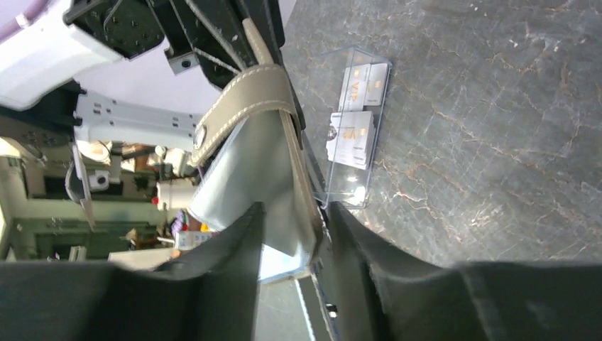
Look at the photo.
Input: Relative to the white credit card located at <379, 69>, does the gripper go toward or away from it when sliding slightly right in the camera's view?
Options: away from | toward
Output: toward
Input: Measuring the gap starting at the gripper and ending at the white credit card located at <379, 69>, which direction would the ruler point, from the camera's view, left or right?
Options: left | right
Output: right
